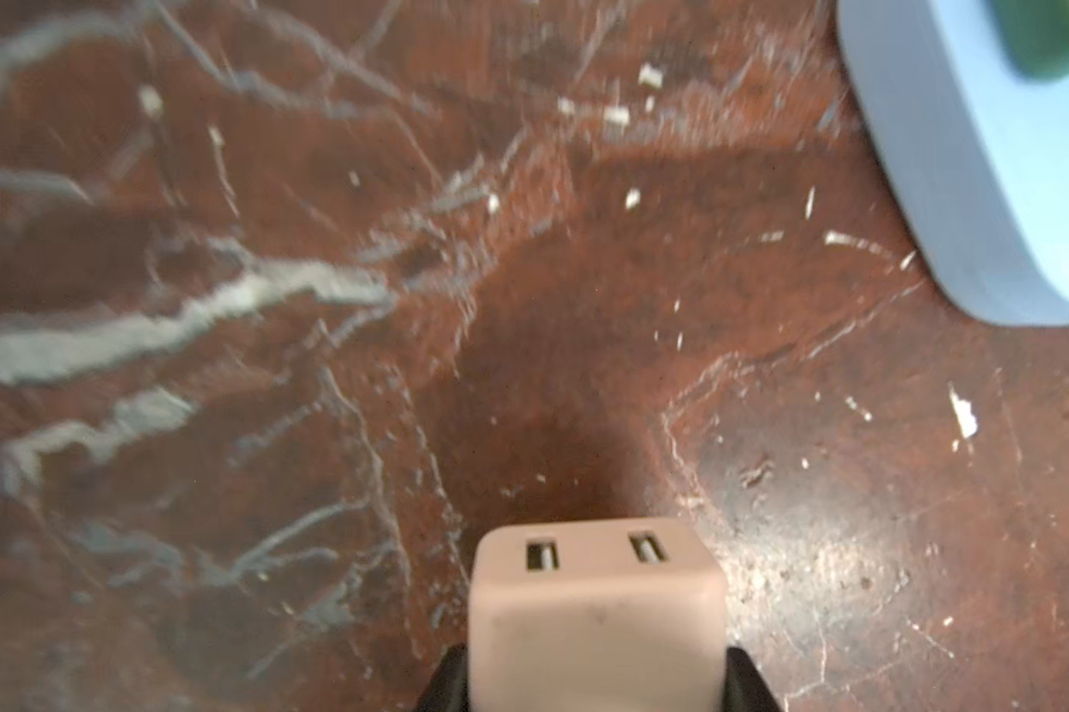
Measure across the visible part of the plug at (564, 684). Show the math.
Actual span: about 3.8 cm
Edge pixels: (468, 684), (723, 684)
Span in pixels = 723 - 468 = 255 px
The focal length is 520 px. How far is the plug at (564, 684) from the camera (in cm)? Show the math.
Depth = focal length * actual span / span in pixels = 520 * 3.8 / 255 = 7.7 cm
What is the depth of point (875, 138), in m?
0.121
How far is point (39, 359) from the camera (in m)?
0.103
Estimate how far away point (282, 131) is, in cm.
10.7
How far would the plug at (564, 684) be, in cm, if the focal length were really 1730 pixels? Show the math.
Depth = focal length * actual span / span in pixels = 1730 * 3.8 / 255 = 25.8 cm
